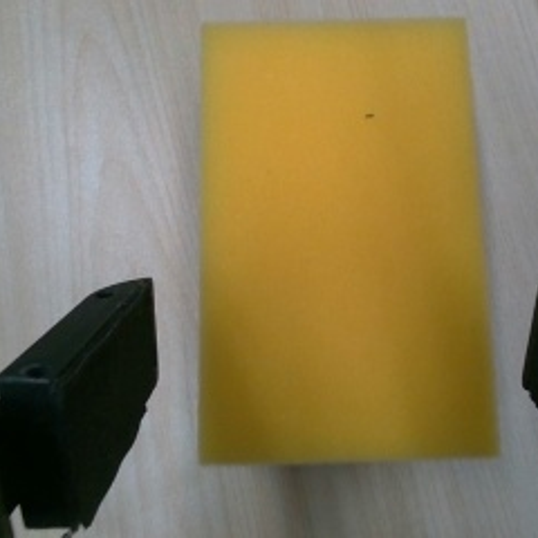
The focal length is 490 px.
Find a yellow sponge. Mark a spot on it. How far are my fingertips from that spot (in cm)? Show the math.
Where the fingertips would meet: pixel (331, 297), depth ≈ 11.2 cm
Yellow sponge: pixel (348, 364), depth ≈ 11.5 cm
Ahead = object depth - fingertip depth = 11.5 - 11.2 = 0.3 cm
Right of the fingertips ≈ 0.4 cm
Down from the fingertips ≈ 1.6 cm
Total distance = sqrt(ahead^2 + right^2 + down^2) = sqrt(0.3^2 + 0.4^2 + 1.6^2) = 1.7 cm
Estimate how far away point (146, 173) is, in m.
0.16
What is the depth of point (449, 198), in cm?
12.0
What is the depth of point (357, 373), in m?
0.12
